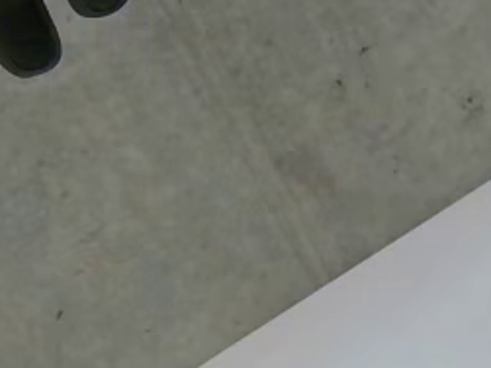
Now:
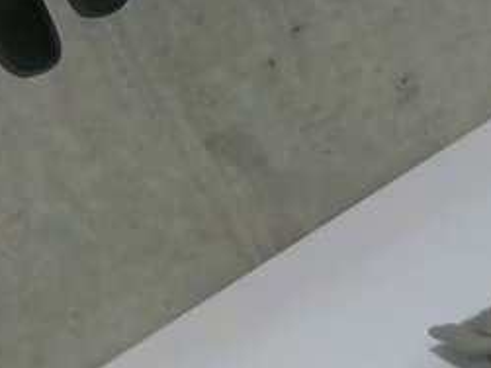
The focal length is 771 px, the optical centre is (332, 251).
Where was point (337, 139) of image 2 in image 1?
[403, 158]
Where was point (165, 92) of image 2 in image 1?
[236, 114]
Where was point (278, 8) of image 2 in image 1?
[346, 29]
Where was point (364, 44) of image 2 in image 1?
[431, 63]
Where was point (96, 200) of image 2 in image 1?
[169, 219]
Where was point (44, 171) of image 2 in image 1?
[119, 191]
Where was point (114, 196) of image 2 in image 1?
[186, 215]
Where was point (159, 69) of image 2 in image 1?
[230, 91]
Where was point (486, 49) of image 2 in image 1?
out of view
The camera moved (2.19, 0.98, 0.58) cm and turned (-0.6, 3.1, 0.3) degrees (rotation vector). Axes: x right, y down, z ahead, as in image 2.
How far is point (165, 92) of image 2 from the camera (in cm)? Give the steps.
Match in image 1: (236, 114)
Lens distortion: small
With the camera's turn undone = (236, 114) rotated by (0.6, -3.1, -0.3) degrees = (192, 105)
Disparity in x = 192 − 165 = 27 px
Pixels from centre = 192 − 332 = -140 px
Depth = (focal length × move right − pixels from centre × move ahead) ÷ disparity = (771 × 2.19 − (-140) × 0.58) ÷ 27 = (1688.49 − (-81.2)) ÷ 27 = 1769.69 ÷ 27 = 65.5 cm
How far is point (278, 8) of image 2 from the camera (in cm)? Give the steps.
Match in image 1: (346, 29)
Lens distortion: small
With the camera's turn undone = (346, 29) rotated by (0.6, -3.1, -0.3) degrees = (303, 20)
Disparity in x = 303 − 278 = 25 px
Pixels from centre = 303 − 332 = -29 px
Depth = (focal length × move right − pixels from centre × move ahead) ÷ disparity = (771 × 2.19 − (-29) × 0.58) ÷ 25 = (1688.49 − (-16.82)) ÷ 25 = 1705.31 ÷ 25 = 68.2 cm
